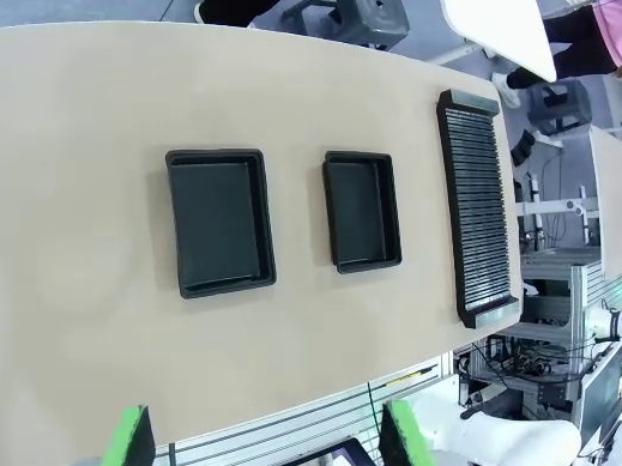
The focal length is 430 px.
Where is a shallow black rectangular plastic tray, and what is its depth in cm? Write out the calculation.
Position in the image: (224, 250)
Edge pixels: (214, 150), (228, 291)
Span in pixels = √((228 − 214)² + (291 − 150)²) = 142 px
True span ≈ 19.0 cm
Depth = focal length × true span ÷ span in pixels = 430 × 19.0 ÷ 142 = 57.5 cm
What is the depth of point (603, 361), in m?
1.522
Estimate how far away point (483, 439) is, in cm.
77.4
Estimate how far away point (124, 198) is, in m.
0.530
